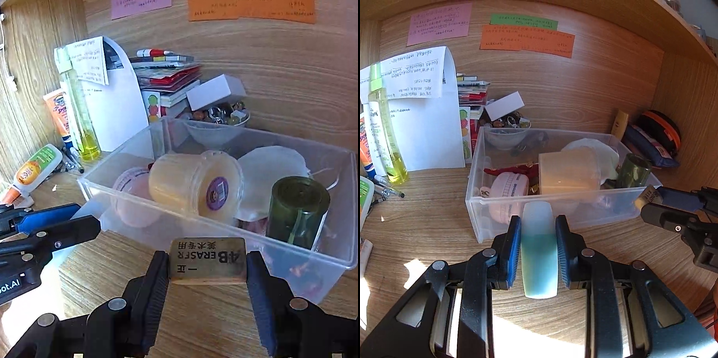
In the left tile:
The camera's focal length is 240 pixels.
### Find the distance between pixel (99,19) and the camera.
17.0 inches

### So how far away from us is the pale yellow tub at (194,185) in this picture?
7.0 inches

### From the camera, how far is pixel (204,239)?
4.8 inches

